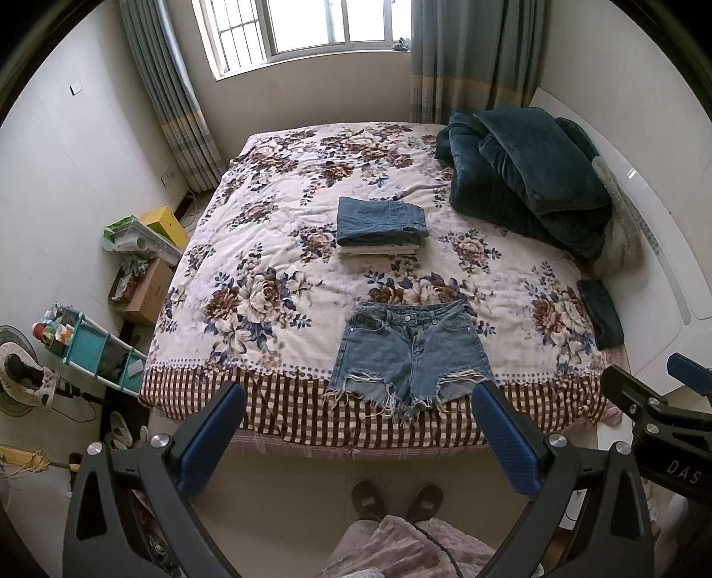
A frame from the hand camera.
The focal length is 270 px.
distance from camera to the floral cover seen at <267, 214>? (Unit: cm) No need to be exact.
About 115 centimetres.
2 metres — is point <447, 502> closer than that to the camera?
yes
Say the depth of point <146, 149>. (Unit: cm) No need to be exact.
I'd estimate 143 centimetres.
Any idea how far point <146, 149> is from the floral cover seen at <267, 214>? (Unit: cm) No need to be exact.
About 154 centimetres, straight-line.
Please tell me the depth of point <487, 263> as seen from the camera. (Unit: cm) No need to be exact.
95 centimetres.
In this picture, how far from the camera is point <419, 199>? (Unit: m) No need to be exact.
It's roughly 1.13 metres from the lens.
